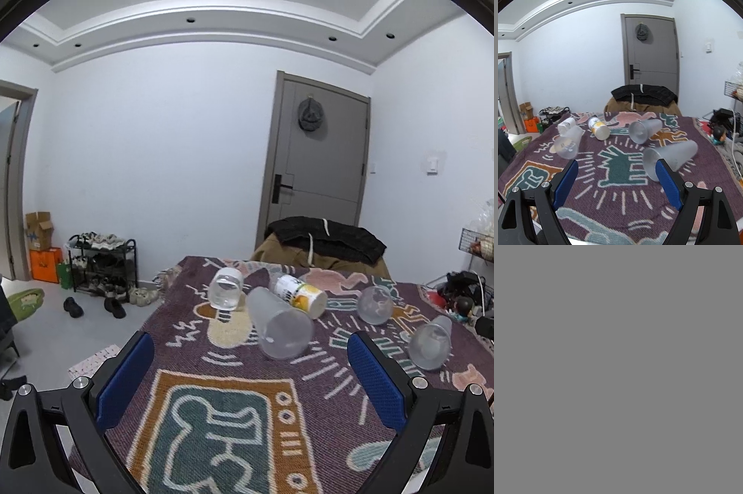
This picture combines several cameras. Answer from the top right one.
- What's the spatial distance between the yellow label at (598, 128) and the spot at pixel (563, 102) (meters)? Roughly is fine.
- 1.8m
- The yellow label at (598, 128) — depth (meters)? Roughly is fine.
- 0.4m
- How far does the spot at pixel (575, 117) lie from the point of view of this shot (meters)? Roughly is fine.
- 0.6m
